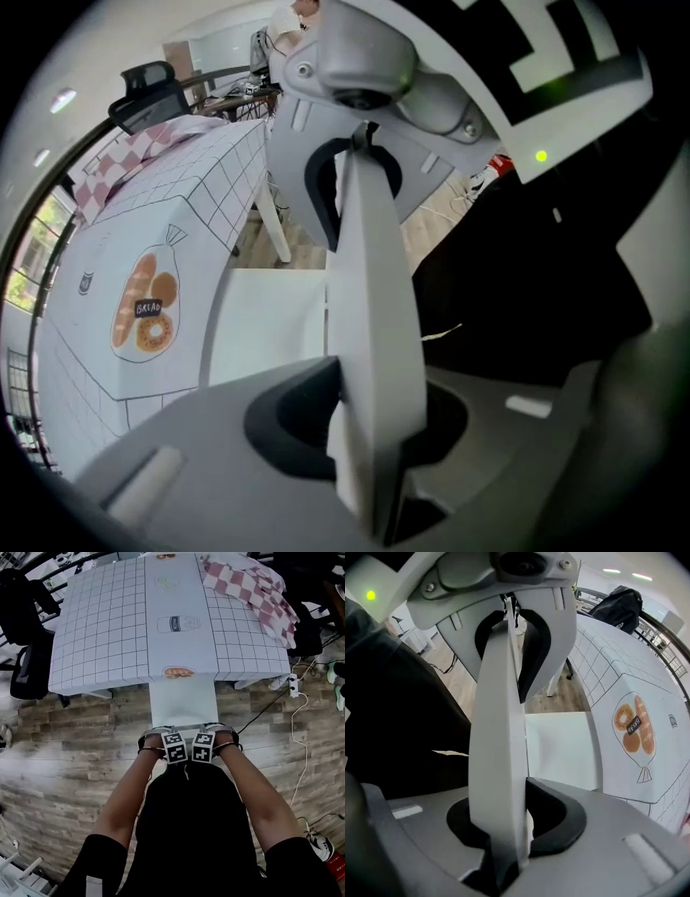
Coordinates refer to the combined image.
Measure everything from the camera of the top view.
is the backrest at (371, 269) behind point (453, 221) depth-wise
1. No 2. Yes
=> 1. No
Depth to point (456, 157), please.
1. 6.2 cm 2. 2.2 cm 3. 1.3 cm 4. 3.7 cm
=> 1. 6.2 cm
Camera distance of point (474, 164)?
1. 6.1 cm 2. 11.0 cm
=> 1. 6.1 cm
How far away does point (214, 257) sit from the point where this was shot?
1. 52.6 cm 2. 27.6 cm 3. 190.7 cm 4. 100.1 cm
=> 2. 27.6 cm
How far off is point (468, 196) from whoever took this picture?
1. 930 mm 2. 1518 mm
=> 2. 1518 mm
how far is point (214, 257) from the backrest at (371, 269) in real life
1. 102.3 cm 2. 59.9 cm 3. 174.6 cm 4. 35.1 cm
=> 4. 35.1 cm
